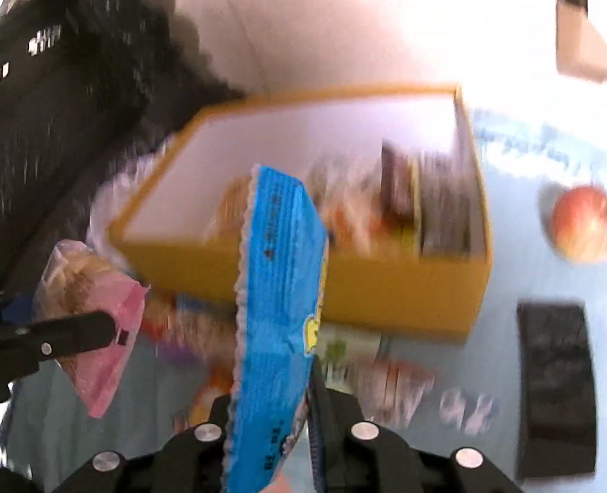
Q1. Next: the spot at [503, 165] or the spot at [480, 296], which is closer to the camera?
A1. spot at [480, 296]

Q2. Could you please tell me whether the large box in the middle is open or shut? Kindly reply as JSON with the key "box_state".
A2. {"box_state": "open"}

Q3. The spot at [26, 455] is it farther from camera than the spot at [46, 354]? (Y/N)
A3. Y

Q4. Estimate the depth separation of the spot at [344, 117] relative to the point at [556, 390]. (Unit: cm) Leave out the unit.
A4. 17.1

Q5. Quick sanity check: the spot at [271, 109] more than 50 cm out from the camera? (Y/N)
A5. N

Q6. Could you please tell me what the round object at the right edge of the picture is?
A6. It looks like a red and yellow apple.

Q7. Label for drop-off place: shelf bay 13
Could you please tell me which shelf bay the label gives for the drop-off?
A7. Shelf bay 13.

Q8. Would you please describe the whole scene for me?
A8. A gripper is in front of a yellow-edged container with a pale inside that holds several packaged items. A blue packet stands out in the foreground, and more wrapped items lie around on a light blue surface. There is also a piece of fruit and a flat black object on the right, and dark, shiny material at the upper left.

